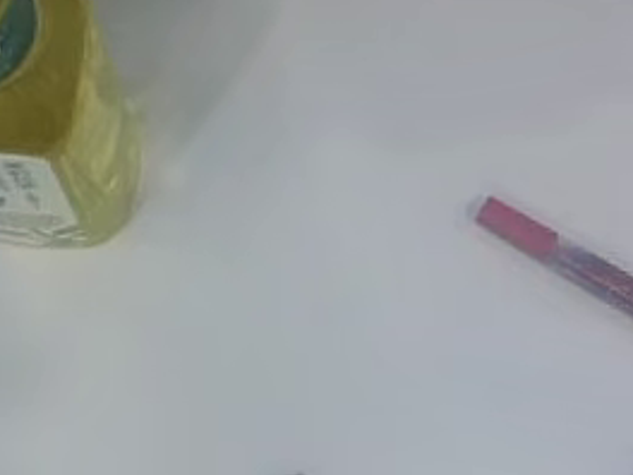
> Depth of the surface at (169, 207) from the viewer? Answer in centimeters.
47.6 cm
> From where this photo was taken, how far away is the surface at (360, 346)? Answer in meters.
0.466 m
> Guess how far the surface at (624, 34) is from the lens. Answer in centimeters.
50.1 cm
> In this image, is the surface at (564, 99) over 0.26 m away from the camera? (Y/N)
Y
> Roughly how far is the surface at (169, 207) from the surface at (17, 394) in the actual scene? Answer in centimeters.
9.0 cm
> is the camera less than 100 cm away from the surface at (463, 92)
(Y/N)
Y
